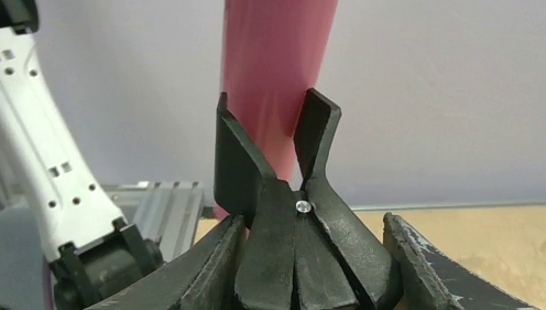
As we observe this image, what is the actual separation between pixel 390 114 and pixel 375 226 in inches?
6.53

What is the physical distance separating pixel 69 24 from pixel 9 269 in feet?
1.04

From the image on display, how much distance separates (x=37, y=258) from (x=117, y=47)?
290 mm

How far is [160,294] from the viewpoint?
9.0cm

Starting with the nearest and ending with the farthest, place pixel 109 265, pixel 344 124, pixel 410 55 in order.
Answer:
pixel 109 265, pixel 410 55, pixel 344 124

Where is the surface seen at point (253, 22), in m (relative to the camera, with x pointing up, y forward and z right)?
(0.036, 0.131, -0.005)

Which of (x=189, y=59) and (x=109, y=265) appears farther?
(x=189, y=59)

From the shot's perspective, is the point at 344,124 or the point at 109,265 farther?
the point at 344,124

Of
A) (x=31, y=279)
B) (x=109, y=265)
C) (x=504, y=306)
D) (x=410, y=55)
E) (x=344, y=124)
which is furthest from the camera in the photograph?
(x=344, y=124)

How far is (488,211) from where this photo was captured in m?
0.69

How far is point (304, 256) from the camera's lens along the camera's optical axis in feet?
0.39

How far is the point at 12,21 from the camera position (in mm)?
427

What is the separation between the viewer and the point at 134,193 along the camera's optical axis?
2.461ft

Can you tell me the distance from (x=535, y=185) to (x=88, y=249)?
0.68m

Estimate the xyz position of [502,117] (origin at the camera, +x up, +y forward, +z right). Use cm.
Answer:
(5.7, 69.1, 34.6)

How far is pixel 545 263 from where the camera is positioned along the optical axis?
1.914 feet

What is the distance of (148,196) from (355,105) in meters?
0.34

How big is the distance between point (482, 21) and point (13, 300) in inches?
26.65

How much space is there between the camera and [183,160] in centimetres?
74.1

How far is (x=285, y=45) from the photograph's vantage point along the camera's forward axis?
133 millimetres

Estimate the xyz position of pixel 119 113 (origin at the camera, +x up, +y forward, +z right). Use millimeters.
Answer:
(59, 704, -216)

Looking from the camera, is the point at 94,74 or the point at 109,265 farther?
the point at 94,74

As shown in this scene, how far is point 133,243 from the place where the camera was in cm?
43.4
